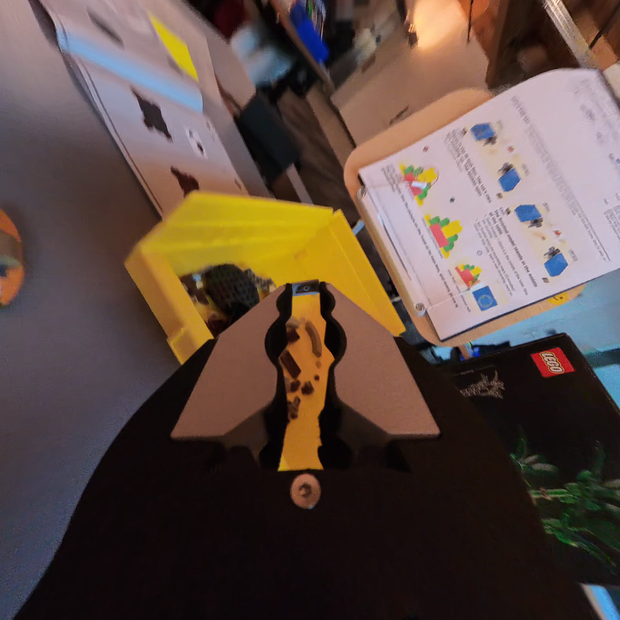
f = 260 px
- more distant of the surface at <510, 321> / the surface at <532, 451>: The surface at <510, 321>
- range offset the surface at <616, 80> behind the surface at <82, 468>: 2797 millimetres
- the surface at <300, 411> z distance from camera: 290 millimetres
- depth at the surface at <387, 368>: 83 millimetres
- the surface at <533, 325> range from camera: 3625 millimetres
